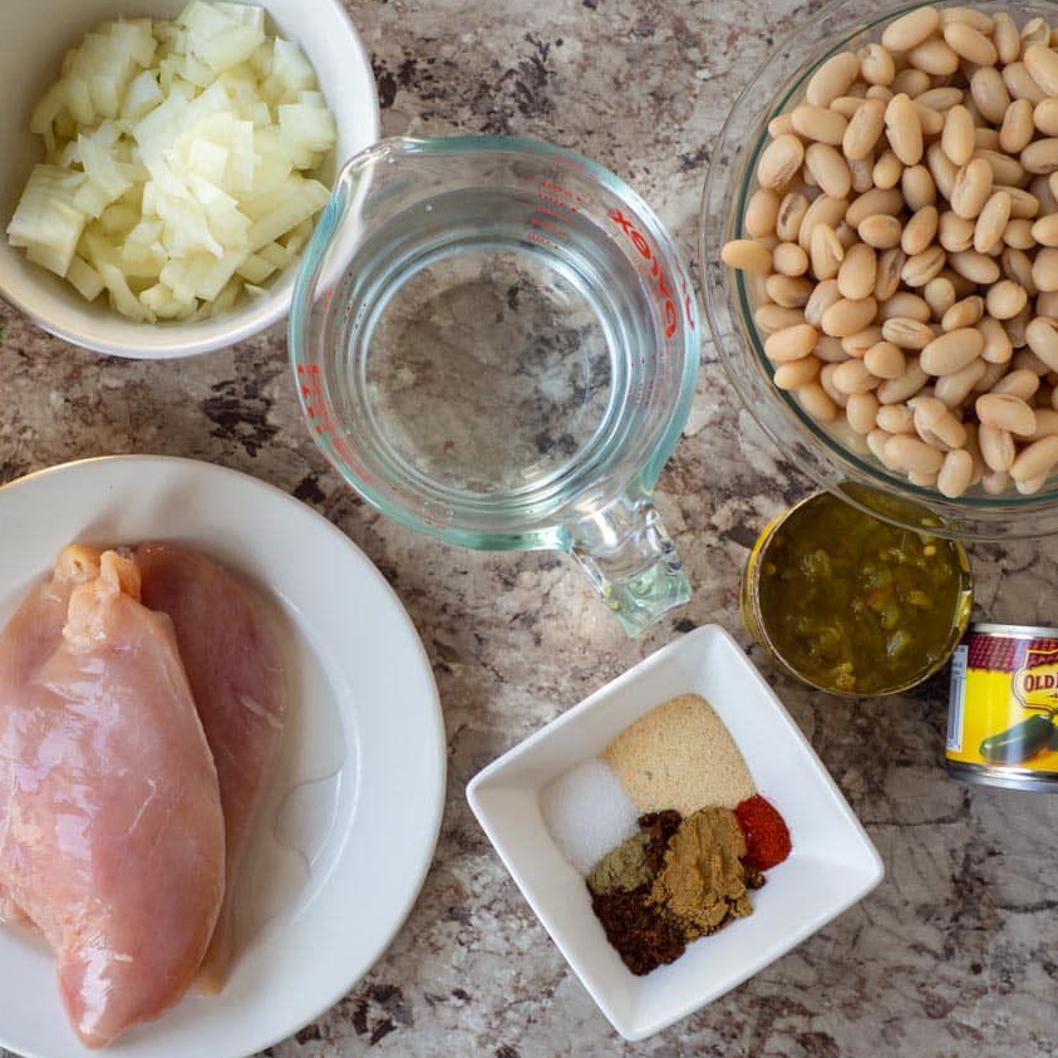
[INFO] the open can of green chilies at x=857, y=595 width estimate: 6.9cm
[INFO] breadth of the chopped onion: 9.1cm
[INFO] the glass measuring cup_width: 11.9cm
